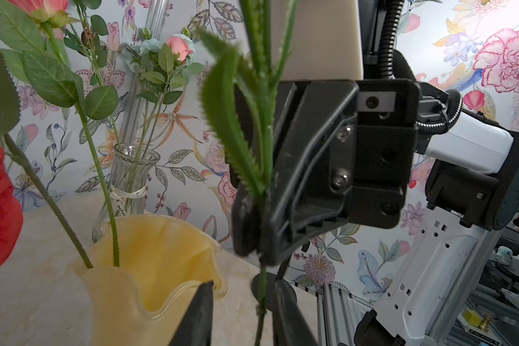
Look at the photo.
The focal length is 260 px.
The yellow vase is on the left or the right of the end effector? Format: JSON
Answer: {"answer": "left"}
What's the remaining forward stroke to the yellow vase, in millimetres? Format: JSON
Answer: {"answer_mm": 161}
